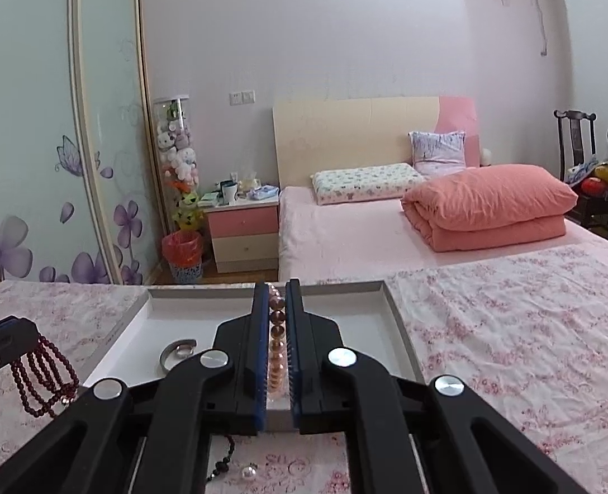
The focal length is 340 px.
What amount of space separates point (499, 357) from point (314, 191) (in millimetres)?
1818

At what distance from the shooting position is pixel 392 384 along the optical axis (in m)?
0.068

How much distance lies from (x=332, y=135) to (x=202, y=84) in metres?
0.955

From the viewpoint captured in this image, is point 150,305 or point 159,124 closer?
point 150,305

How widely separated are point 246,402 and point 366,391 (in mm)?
25

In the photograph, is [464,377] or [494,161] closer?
[464,377]

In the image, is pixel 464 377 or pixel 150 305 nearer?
pixel 464 377

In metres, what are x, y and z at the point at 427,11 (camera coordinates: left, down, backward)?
(-0.941, -1.658, -1.954)

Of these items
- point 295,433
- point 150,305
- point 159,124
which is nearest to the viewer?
point 295,433

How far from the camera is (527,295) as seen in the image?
402mm

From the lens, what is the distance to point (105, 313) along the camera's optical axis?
0.447 m

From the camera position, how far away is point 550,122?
7.468 feet

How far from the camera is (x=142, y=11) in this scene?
1.839 metres

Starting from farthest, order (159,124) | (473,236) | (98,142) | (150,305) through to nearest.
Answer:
(159,124), (98,142), (473,236), (150,305)

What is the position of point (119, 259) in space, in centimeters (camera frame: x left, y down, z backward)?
(99.3, 9.1, -168.7)

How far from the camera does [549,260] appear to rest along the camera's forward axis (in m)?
0.477

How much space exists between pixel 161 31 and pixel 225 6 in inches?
19.42

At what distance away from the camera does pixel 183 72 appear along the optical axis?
2041 mm

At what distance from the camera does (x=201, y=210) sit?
2145 mm

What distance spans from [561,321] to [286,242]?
123.4 centimetres

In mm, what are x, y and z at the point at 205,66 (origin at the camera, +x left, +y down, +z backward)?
(661, -1217, -2039)

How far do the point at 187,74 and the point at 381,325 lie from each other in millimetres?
2262

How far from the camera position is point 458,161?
84.10 inches
